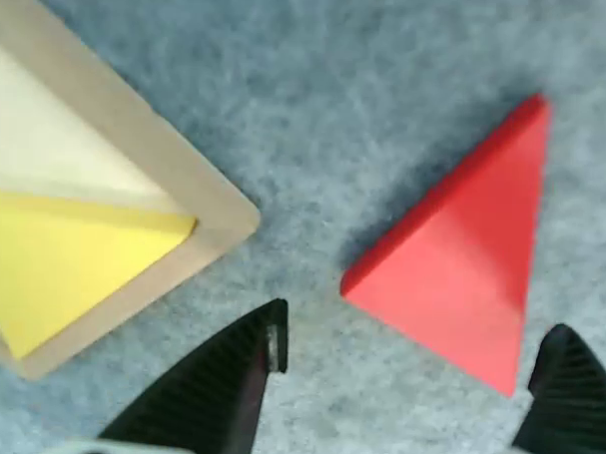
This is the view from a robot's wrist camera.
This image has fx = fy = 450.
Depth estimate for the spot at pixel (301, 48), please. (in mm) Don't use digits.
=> Ninety-nine millimetres
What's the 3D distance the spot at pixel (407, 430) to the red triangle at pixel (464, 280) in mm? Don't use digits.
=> Eighty-six millimetres
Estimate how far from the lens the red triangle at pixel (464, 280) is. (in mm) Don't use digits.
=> One hundred seventeen millimetres
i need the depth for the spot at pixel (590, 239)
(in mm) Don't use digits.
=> One hundred fourteen millimetres
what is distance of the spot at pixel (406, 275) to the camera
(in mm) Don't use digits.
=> One hundred nineteen millimetres
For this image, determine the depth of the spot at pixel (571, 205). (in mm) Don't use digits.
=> One hundred nine millimetres
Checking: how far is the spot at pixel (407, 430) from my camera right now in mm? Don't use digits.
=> One hundred seventy-three millimetres
